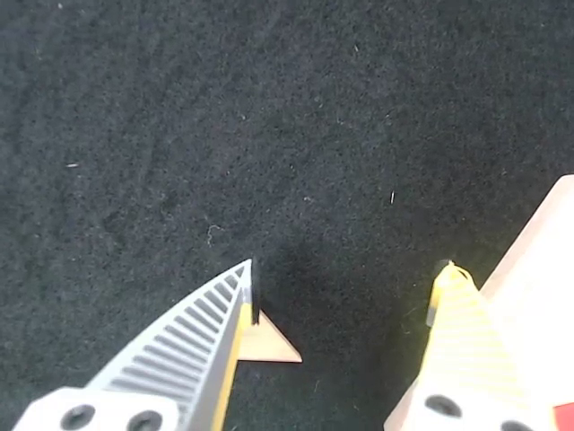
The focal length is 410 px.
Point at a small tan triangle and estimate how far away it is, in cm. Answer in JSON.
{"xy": [268, 346], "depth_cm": 14.5}
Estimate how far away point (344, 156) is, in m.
0.148
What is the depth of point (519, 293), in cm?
15.6
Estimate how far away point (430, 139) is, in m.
0.152
